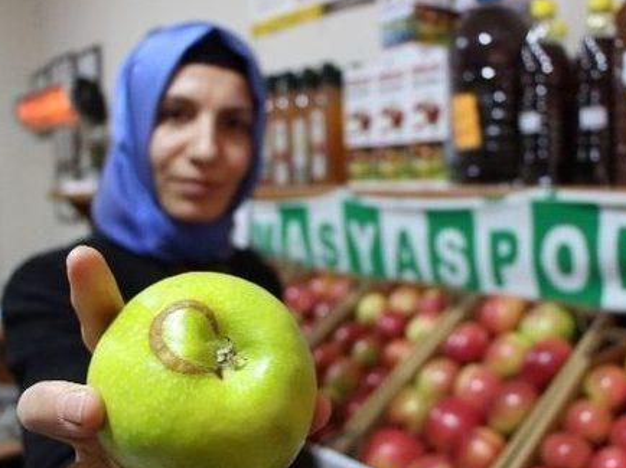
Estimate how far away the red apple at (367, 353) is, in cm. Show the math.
Opposite edges: (351, 351), (380, 351)
Actual size ≈ 5.5 cm
Apparent size = 380 - 351 = 29 px
Focal length ≈ 730 px
Distance = focal length * actual size / apparent size = 730 * 5.5 / 29 = 138.4 cm
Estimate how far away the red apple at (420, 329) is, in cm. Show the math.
Opposite edges: (408, 340), (436, 314)
Actual size ≈ 7.2 cm
Apparent size = sqrt((436 - 408)^2 + (340 - 314)^2) = 38 px
Distance = focal length * actual size / apparent size = 730 * 7.2 / 38 = 138.3 cm
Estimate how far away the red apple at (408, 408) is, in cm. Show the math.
Opposite edges: (420, 389), (399, 425)
Actual size ≈ 6.9 cm
Apparent size = sqrt((420 - 399)^2 + (425 - 389)^2) = 42 px
Distance = focal length * actual size / apparent size = 730 * 6.9 / 42 = 119.9 cm
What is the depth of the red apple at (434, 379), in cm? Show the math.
Opposite edges: (446, 357), (426, 394)
Actual size ≈ 7.0 cm
Apparent size = sqrt((446 - 426)^2 + (394 - 357)^2) = 42 px
Distance = focal length * actual size / apparent size = 730 * 7.0 / 42 = 121.7 cm
